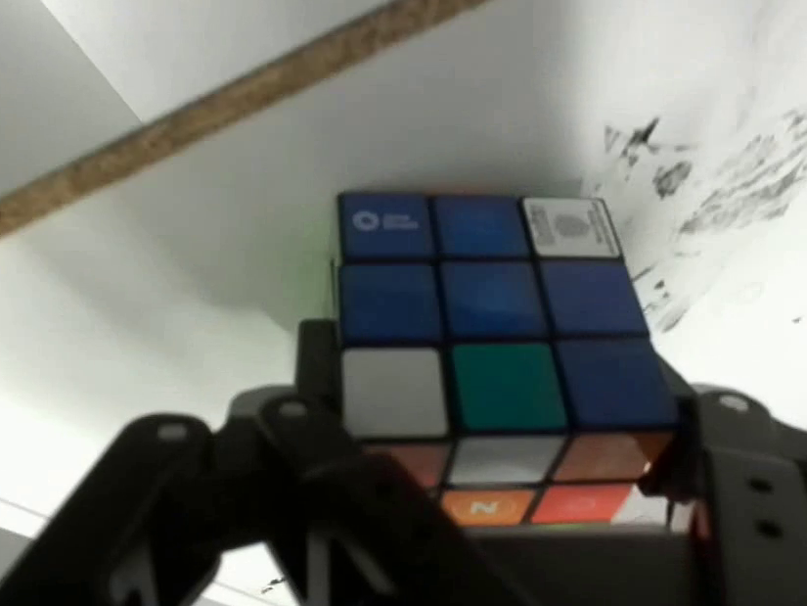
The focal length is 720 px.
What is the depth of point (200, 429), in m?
0.114
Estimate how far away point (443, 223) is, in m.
0.151
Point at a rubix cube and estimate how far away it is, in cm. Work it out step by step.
Pixel: (492, 307)
Edges: (340, 359), (658, 359)
Apparent span = 658 - 340 = 318 px
Actual span ≈ 6.0 cm
Distance = focal length * actual span / apparent span = 720 * 6.0 / 318 = 13.6 cm
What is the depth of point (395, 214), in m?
0.151
